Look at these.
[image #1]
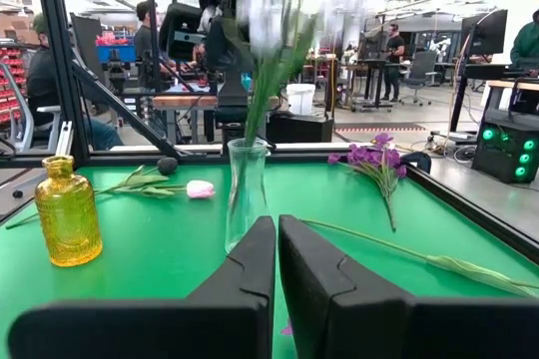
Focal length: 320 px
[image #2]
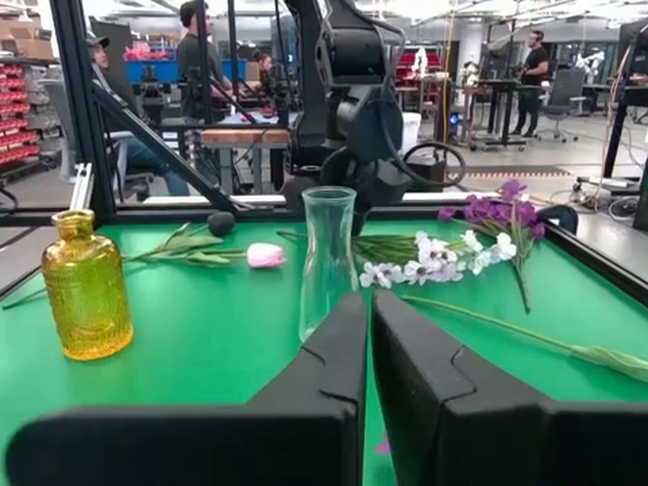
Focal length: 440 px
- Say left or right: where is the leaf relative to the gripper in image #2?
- Right
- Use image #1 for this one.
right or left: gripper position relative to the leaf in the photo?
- Left
